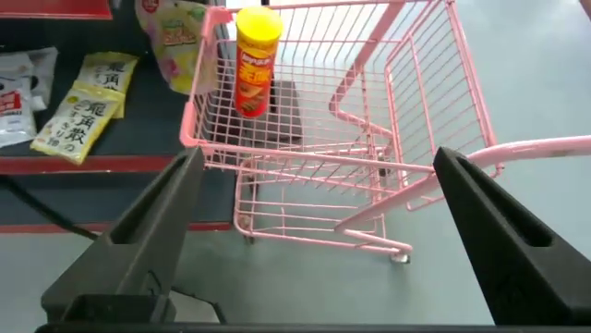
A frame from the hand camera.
Input: Is the spot at pixel x=316, y=311 more than 570 millimetres from where the picture was taken? Yes or no?
Output: yes
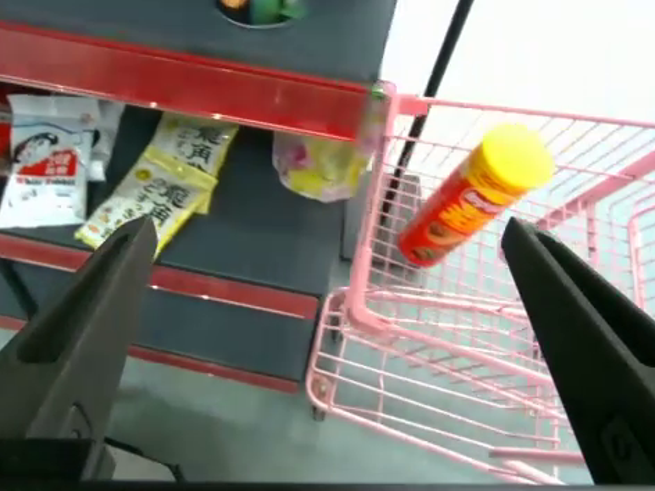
Input: Is the yellow lid at x=518, y=157 more than 950 millimetres from where the picture was taken? Yes or no?
Output: no
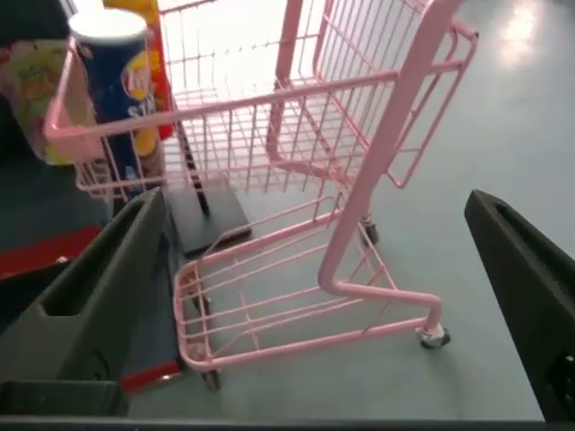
Input: Is the spot at pixel x=146, y=399 more than 400 millimetres from where the picture was taken? Yes or no?
Output: yes
